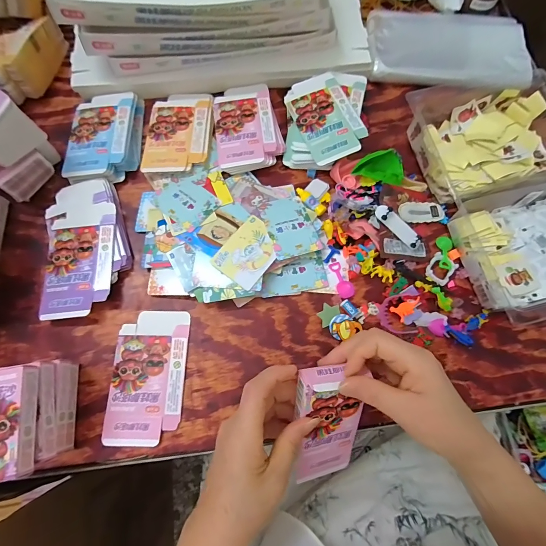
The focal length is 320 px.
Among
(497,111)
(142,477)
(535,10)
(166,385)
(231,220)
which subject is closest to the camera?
(166,385)

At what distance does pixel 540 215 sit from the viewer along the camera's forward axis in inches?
16.86

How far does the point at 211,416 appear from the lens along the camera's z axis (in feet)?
1.178

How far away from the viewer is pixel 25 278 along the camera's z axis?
0.408m

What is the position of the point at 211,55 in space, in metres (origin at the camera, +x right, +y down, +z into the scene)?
(-0.089, -0.313, 0.458)

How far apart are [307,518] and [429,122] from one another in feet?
1.802

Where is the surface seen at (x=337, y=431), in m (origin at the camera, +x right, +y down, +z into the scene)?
(0.062, 0.152, 0.306)

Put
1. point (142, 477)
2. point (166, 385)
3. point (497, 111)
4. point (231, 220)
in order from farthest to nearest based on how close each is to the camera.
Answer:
point (142, 477), point (497, 111), point (231, 220), point (166, 385)

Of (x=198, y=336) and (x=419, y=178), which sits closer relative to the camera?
(x=198, y=336)

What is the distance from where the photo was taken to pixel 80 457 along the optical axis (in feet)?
1.153

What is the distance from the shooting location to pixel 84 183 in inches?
17.02

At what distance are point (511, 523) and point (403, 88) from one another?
1.812 feet

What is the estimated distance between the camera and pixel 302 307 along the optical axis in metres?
0.401

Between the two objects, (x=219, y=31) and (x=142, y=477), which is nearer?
(x=219, y=31)

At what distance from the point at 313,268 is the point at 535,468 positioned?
52.5 cm

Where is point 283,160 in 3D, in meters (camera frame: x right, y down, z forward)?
(0.015, -0.163, 0.460)

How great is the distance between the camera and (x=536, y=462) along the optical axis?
53.7 centimetres

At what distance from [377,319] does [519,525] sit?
20.9 centimetres

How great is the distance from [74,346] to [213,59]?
1.427 ft

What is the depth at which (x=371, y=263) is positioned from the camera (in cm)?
41.2

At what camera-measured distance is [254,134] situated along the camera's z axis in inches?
17.85

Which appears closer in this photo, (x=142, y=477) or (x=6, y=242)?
(x=6, y=242)

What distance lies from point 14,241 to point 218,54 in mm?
381
